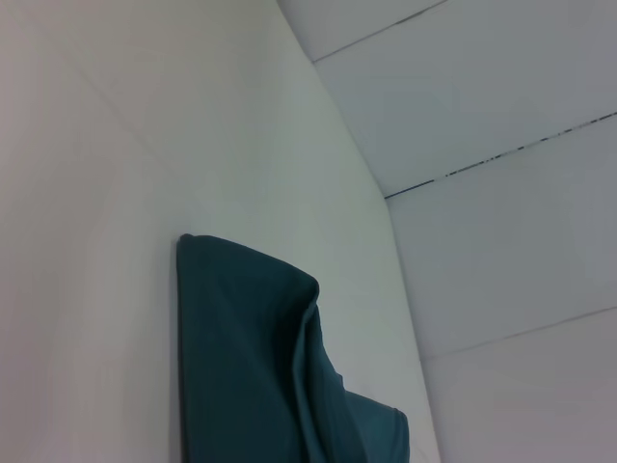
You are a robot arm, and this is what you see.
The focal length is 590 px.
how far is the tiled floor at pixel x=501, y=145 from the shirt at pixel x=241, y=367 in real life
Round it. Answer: Around 90 centimetres.
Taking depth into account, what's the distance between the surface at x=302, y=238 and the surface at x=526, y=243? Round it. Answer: Around 55 centimetres.
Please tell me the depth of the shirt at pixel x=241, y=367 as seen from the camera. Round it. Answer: Around 34 centimetres.
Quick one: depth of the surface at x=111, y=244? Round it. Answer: Around 31 centimetres.
